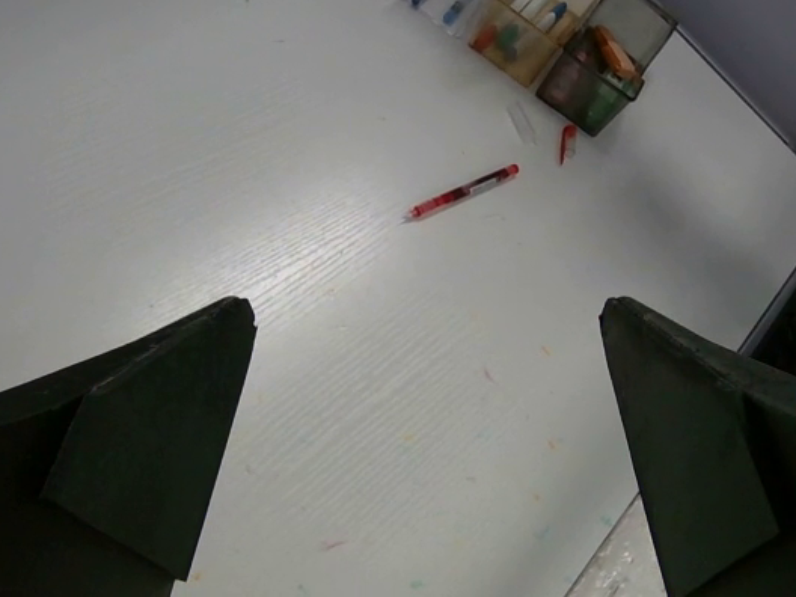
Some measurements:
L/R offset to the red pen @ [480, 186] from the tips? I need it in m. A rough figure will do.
Right by 0.03 metres.

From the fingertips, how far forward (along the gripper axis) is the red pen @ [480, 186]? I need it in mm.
268 millimetres.

